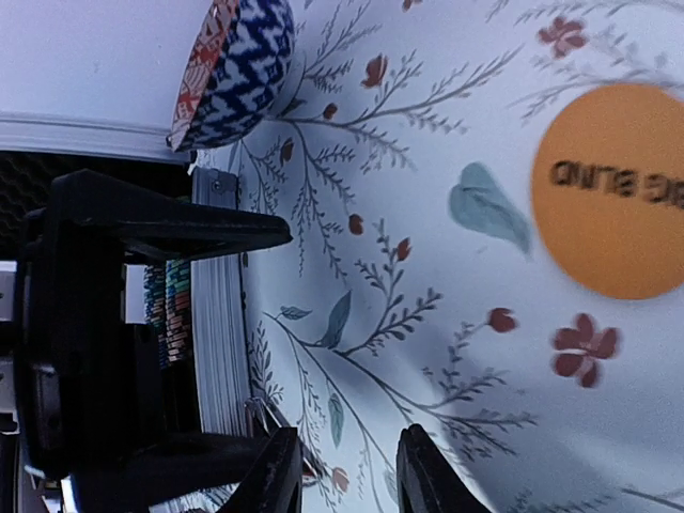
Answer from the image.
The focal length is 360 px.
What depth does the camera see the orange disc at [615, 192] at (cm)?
~6.4 centimetres.
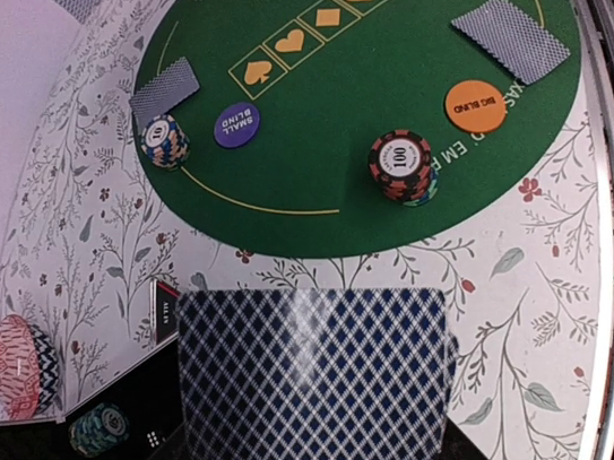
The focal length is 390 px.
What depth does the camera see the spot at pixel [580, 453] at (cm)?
~19.2 centimetres.
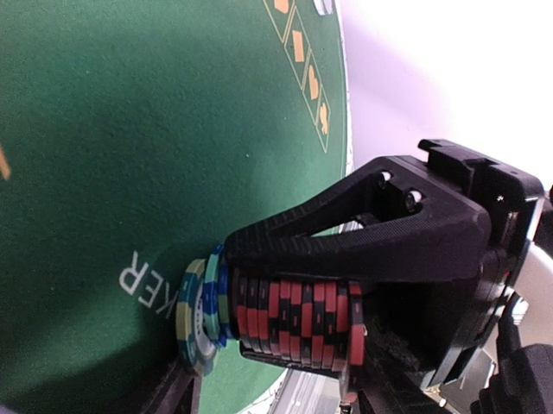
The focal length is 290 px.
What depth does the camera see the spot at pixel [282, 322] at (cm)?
~8.2 centimetres.
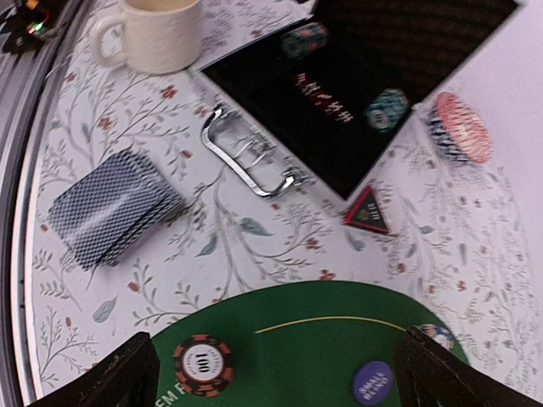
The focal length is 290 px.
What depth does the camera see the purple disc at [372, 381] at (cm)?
~23.2 centimetres.
